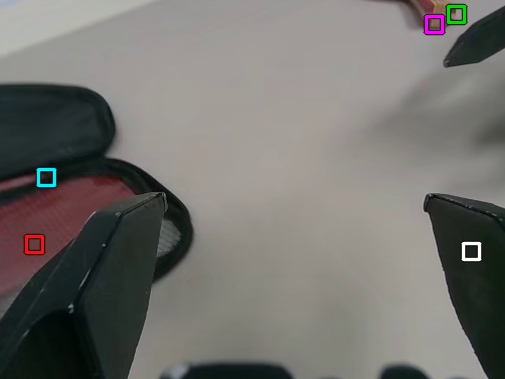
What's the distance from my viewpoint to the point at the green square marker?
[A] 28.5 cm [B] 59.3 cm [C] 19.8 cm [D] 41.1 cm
[D] 41.1 cm
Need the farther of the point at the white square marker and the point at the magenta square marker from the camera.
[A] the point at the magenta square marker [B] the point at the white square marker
[A] the point at the magenta square marker
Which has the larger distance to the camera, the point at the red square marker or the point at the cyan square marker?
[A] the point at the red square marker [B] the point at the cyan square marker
[B] the point at the cyan square marker
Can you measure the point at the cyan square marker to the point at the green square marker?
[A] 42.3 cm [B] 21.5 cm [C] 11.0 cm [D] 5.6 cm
[A] 42.3 cm
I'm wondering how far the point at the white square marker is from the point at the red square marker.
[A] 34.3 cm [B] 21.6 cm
[B] 21.6 cm
